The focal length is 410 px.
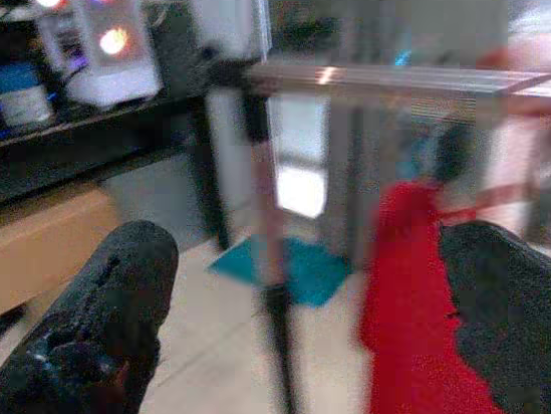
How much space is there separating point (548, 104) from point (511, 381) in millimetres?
134

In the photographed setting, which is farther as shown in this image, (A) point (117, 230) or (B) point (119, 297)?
(A) point (117, 230)

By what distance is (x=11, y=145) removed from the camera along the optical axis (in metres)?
1.003

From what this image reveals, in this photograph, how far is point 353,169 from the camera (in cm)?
112.9

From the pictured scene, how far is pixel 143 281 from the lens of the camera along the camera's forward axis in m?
0.079

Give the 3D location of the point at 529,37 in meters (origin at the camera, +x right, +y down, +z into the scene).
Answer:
(0.385, -0.256, 0.604)

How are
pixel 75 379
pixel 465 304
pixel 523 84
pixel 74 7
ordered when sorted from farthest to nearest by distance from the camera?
pixel 74 7 → pixel 523 84 → pixel 465 304 → pixel 75 379

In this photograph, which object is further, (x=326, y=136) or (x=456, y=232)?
(x=326, y=136)

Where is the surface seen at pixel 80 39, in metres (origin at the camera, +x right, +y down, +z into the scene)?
(-0.532, -0.457, 1.116)

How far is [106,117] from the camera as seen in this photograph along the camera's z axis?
1.123m

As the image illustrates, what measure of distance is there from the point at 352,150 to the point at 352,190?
0.119m

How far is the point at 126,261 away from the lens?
3.12 inches

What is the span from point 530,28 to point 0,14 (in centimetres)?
119.8

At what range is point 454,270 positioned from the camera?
94mm

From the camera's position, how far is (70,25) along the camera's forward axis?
1090mm

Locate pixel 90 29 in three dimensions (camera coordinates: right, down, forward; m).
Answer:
(-0.471, -0.453, 1.043)

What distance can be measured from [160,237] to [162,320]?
0.019 meters

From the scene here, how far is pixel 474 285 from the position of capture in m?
0.084

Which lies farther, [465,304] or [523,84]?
[523,84]

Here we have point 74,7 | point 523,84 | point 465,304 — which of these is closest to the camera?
point 465,304

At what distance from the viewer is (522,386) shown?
2.65 inches
